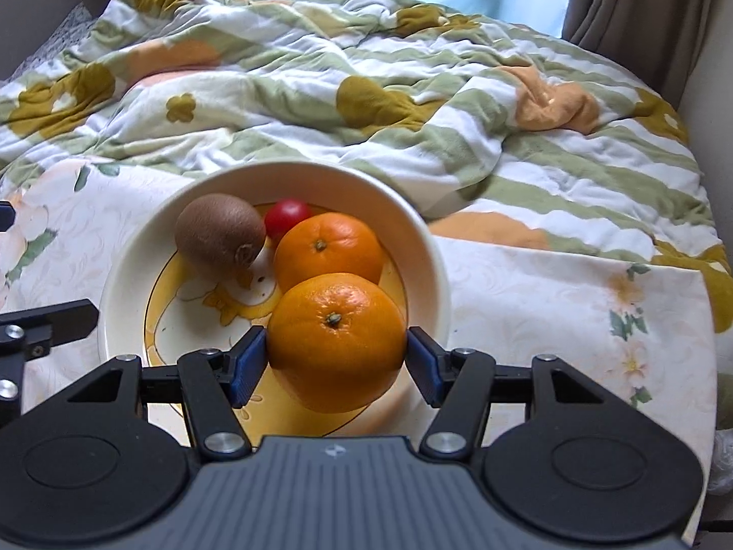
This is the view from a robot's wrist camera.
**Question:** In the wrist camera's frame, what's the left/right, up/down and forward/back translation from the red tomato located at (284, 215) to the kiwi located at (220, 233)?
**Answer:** left 0.034 m, down 0.011 m, back 0.022 m

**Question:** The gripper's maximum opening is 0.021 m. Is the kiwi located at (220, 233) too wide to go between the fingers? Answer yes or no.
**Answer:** yes

